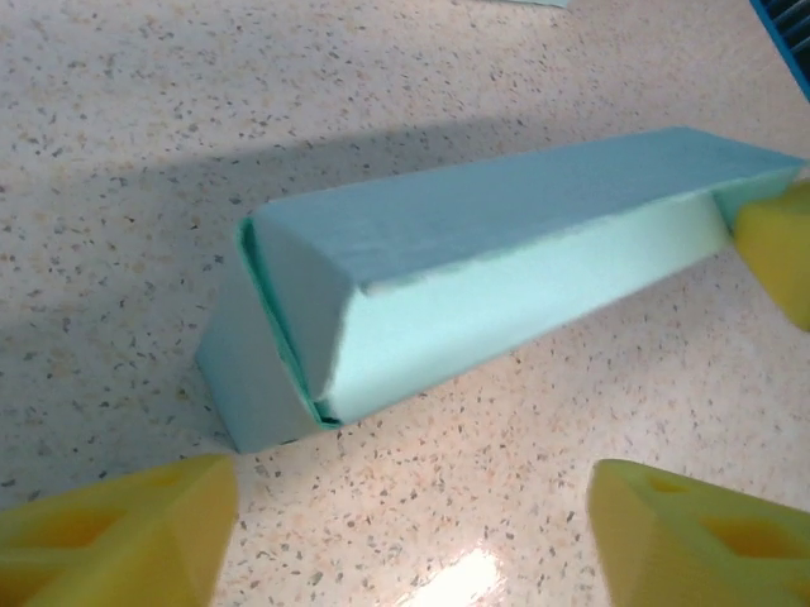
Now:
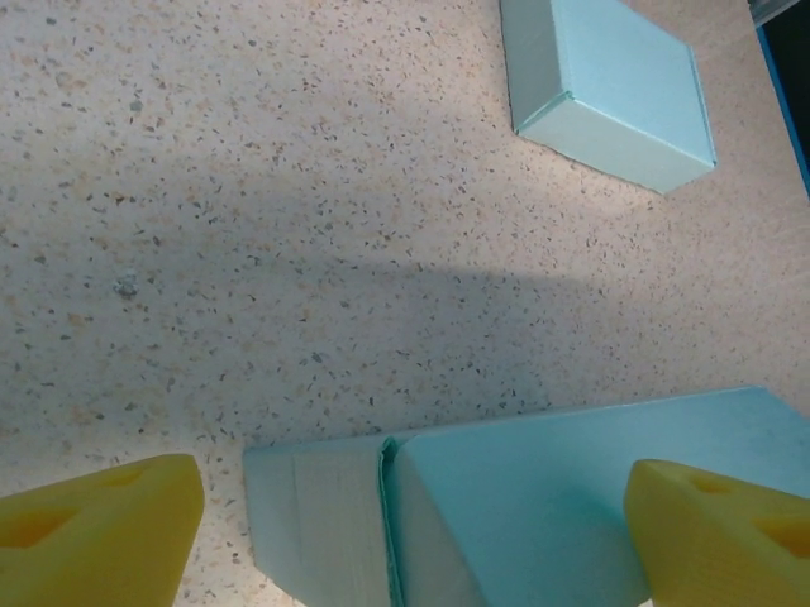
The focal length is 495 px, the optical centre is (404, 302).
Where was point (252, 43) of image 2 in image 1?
out of view
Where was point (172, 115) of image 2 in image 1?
out of view
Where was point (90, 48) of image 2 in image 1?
out of view
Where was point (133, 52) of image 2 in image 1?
out of view
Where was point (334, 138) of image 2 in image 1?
[170, 36]
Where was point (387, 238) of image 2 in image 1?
[263, 123]
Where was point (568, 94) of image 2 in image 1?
out of view
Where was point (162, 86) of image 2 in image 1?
out of view
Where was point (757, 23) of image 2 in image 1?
out of view
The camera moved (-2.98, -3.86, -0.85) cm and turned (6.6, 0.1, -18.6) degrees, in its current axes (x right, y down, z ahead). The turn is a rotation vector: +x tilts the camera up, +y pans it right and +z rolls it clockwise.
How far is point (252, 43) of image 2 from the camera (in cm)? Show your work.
Same point in image 1: out of view, so can't triangulate
Depth ≈ 21.8 cm
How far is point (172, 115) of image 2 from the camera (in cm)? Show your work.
Same point in image 1: out of view, so can't triangulate
Depth ≈ 19.2 cm
